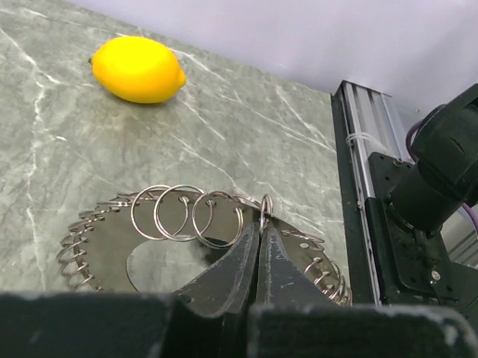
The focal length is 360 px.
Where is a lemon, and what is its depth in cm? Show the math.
Position in the image: (136, 69)
Opposite edges: (114, 93), (162, 45)
Size in the image = √((162 − 114)² + (93 − 45)²) = 68 px
Physical size ≈ 7.1 cm
Depth = focal length × physical size ÷ size in the image = 360 × 7.1 ÷ 68 = 37.6 cm
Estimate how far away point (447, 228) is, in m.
0.431
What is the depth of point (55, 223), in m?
0.265
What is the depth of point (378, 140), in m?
0.510
